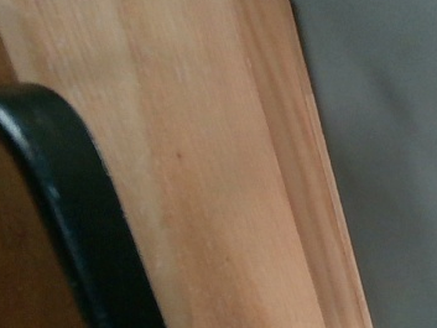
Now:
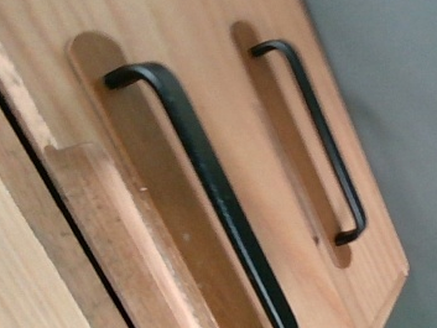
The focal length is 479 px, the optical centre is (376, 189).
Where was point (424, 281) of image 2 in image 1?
out of view
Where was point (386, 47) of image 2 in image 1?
[388, 86]
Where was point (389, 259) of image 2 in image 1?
out of view
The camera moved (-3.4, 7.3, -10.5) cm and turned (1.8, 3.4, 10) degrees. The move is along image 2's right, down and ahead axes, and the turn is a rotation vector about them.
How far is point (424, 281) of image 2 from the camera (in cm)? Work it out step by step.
Same point in image 1: out of view, so can't triangulate
Estimated depth: about 53.8 cm
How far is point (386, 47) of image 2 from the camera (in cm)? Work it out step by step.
Same point in image 1: (388, 86)
Lens distortion: small
With the camera's turn undone = (388, 86) rotated by (-1.8, -3.4, -10) degrees = (343, 103)
Parallax in y = 103 - 47 = 56 px
Pixels from centre = 103 - 189 = -86 px
Depth = (focal length * move down - pixels from centre * move ahead) / parallax = (479 * 7.3 - (-86) * (-10.5)) / 56 = (3496.7 - 903) / 56 = 2593.7 / 56 = 46.3 cm
